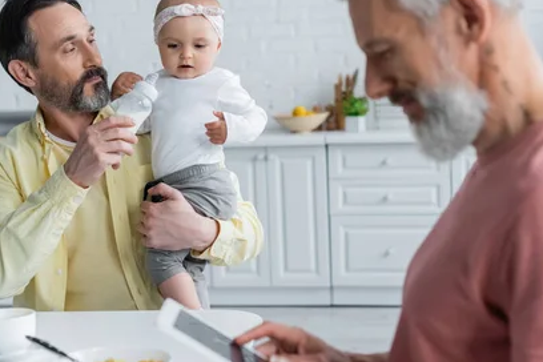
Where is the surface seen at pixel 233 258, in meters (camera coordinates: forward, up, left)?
(2.29, -0.19, 0.09)

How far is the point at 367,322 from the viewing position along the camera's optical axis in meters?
4.16

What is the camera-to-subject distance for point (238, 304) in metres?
4.56

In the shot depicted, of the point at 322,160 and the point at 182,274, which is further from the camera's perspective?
the point at 322,160

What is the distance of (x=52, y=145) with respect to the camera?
2.21 meters

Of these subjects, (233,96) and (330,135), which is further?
(330,135)

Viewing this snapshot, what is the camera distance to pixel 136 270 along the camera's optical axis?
2.21m

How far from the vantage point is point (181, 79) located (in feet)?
8.12

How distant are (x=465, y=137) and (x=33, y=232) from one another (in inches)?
44.9

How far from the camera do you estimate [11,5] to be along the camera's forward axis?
7.28ft

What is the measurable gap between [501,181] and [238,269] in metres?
3.51

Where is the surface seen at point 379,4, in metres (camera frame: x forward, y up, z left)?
(1.05, 0.20, -0.13)

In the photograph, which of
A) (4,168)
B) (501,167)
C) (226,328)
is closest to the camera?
(501,167)

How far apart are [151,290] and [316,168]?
220cm

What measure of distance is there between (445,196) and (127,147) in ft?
8.56

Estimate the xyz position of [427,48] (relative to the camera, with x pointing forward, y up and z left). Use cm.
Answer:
(103, 15, -18)

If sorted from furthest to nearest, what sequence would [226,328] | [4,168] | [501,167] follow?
1. [4,168]
2. [226,328]
3. [501,167]

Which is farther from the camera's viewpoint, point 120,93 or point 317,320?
point 317,320

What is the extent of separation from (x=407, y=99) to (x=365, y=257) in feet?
10.9

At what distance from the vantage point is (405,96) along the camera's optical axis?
43.1 inches

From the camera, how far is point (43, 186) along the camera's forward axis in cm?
197

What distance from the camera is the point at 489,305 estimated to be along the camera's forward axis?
1022 millimetres

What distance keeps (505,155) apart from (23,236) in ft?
3.93
